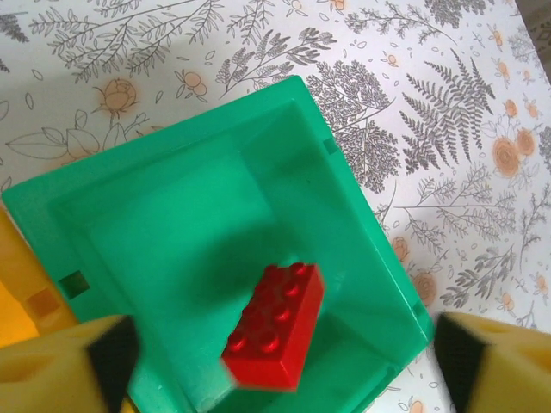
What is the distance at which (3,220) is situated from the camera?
0.324 feet

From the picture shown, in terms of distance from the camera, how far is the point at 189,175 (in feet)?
0.647

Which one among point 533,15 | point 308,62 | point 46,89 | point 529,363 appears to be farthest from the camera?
point 533,15

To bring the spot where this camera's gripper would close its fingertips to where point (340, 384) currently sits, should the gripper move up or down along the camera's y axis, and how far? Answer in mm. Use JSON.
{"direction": "down", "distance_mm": 66}

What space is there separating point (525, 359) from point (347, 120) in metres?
0.214

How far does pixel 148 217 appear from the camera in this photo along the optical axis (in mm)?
185

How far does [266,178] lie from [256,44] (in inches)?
4.02

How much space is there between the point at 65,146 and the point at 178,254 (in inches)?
3.25

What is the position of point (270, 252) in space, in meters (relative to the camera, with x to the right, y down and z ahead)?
(-0.005, 0.029, 0.213)

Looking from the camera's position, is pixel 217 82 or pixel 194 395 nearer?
pixel 194 395

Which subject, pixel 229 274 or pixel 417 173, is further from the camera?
pixel 417 173

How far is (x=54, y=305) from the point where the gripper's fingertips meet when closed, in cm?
7.0

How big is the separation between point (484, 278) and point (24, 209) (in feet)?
1.092

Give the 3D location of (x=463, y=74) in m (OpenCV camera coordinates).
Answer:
(0.180, -0.129, 0.323)

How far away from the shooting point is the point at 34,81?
174 millimetres

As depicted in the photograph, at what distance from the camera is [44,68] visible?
17.6cm

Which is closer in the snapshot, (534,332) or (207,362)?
(534,332)

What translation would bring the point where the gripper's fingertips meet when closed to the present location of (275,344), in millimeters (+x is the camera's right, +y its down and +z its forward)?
(-3, 22, 44)

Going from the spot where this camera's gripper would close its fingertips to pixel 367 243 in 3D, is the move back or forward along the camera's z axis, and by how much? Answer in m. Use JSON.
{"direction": "forward", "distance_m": 0.061}

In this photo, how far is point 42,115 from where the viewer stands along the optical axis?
0.568ft

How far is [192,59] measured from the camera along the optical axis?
0.211m

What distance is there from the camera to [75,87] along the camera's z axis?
18.1 centimetres

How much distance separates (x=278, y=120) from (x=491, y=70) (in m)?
0.305

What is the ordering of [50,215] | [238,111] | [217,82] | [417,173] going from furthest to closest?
[417,173] → [217,82] → [238,111] → [50,215]

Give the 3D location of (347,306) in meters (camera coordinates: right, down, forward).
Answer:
(0.042, 0.060, 0.203)

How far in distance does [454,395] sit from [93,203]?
14.1cm

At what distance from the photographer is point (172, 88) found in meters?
0.204
